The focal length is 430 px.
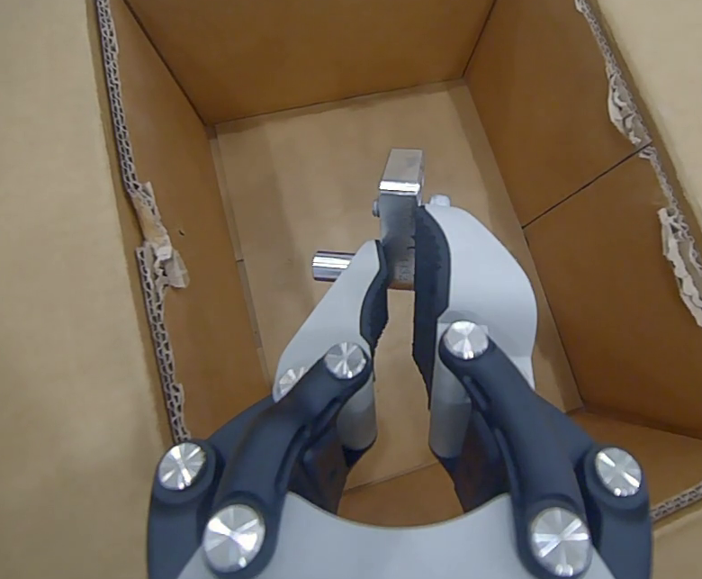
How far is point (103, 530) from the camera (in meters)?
0.157

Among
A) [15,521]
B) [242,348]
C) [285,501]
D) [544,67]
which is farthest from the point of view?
[242,348]

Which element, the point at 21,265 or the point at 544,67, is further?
the point at 544,67

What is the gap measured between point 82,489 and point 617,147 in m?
0.260

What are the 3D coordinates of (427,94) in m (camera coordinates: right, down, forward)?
(0.060, -0.160, 0.338)

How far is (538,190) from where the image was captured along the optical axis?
279 mm

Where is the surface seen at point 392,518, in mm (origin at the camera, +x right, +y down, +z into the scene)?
(22, 125, 245)

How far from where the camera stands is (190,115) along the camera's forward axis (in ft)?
0.962

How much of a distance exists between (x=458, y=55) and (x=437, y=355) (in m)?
0.298

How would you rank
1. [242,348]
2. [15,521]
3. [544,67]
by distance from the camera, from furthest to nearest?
[242,348] > [544,67] > [15,521]

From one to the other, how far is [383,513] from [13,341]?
19.5 cm

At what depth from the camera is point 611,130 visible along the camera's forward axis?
19.2cm

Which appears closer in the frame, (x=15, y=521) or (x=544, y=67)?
(x=15, y=521)

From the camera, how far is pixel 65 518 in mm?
157

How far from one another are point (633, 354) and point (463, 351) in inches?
8.02

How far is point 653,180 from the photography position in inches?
6.98

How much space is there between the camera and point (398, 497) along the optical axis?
0.271m

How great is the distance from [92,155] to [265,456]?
0.152 m

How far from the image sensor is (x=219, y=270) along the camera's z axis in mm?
279

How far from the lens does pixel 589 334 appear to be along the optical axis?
269 mm

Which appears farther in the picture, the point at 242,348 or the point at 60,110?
the point at 242,348

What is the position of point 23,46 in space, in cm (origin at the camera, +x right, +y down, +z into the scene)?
(-13.6, -9.9, 18.0)

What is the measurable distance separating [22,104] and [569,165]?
0.265 metres
